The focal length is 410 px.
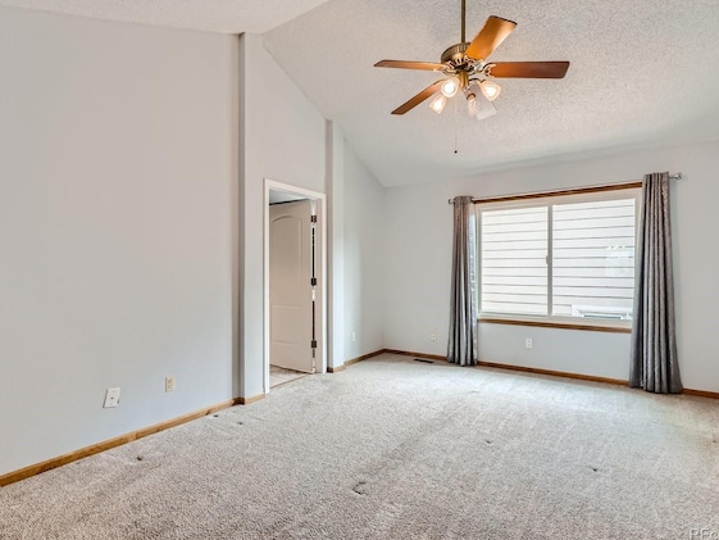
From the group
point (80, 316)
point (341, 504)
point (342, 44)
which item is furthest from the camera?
point (342, 44)

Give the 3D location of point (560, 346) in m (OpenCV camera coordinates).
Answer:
(2.31, 0.89, 4.67)

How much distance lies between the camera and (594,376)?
14.7ft

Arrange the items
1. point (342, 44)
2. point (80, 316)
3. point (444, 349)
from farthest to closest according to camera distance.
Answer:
point (444, 349) > point (342, 44) > point (80, 316)

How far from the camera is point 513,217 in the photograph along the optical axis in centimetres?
505

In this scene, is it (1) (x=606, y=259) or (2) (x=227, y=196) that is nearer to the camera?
(2) (x=227, y=196)

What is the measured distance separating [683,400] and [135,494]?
454cm

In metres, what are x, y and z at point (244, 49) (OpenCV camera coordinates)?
(-1.04, -1.98, 3.68)

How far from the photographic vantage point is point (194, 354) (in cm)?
340

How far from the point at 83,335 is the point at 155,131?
5.15ft

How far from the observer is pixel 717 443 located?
9.41 feet

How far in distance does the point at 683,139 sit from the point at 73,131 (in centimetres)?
517

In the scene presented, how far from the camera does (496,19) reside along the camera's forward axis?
6.36 ft

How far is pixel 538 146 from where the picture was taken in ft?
14.6

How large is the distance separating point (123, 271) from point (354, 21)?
2681mm

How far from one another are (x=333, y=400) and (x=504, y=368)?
2344mm

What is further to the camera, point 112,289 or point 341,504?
point 112,289

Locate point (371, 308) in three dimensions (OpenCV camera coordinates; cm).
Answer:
(16, 54, 569)

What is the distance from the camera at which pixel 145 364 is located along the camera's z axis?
3081mm

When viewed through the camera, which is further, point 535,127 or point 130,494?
point 535,127

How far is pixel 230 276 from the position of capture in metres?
3.69

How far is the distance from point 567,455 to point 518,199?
10.3 feet

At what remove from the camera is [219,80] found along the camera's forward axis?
141 inches
